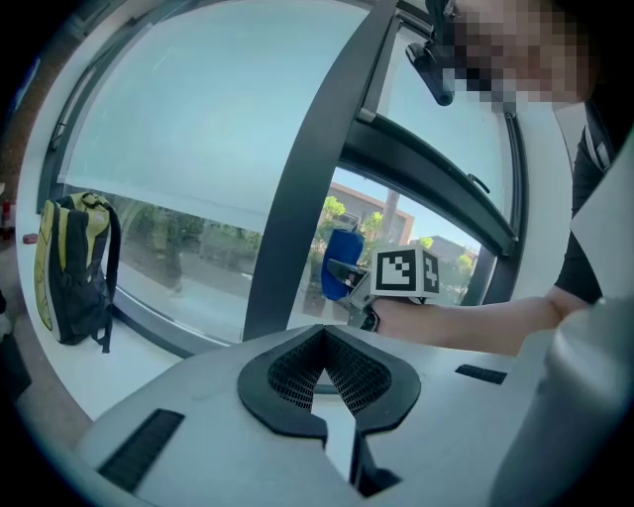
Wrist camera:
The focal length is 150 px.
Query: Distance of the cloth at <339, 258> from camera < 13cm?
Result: Nope
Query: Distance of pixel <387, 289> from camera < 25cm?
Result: Yep
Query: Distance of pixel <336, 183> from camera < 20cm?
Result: Nope
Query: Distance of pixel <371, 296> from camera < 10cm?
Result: Nope
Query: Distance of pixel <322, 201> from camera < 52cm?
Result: Yep
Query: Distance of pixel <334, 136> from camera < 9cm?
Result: Nope
